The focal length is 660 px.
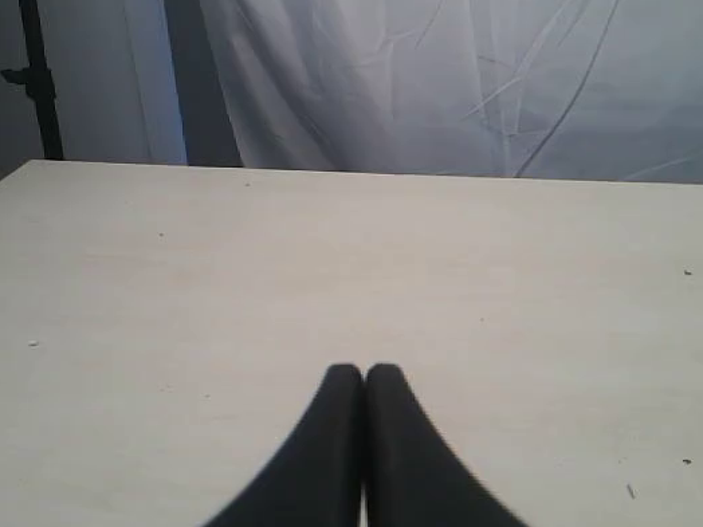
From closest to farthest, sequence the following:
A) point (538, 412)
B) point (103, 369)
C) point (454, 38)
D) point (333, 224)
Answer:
point (538, 412) → point (103, 369) → point (333, 224) → point (454, 38)

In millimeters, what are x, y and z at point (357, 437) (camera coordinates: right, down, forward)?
(1, 24, 91)

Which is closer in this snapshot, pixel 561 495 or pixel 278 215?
pixel 561 495

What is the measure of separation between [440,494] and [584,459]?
0.294 m

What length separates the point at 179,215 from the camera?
1.847 ft

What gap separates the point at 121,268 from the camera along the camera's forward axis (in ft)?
1.602

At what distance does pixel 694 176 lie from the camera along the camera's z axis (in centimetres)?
75.6

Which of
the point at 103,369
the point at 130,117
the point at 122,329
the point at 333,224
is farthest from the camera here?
the point at 130,117

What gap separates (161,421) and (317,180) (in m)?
0.324

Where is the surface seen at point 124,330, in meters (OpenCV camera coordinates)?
(-0.144, 0.042, 0.425)

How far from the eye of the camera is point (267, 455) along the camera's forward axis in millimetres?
340

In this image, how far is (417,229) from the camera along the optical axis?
0.546m

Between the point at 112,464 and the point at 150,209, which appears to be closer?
the point at 112,464

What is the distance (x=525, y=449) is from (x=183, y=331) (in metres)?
0.218

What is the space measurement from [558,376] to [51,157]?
0.609 metres

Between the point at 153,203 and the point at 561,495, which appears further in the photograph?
the point at 153,203

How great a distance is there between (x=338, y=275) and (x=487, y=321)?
11.3 centimetres

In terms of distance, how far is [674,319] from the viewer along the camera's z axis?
44.7 centimetres

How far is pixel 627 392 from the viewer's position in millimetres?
383

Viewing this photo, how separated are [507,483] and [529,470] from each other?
0.015 m

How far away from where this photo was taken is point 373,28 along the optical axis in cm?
70.4

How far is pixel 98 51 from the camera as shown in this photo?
0.849 metres

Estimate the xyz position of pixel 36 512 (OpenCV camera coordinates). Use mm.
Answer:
(-143, 113, 310)
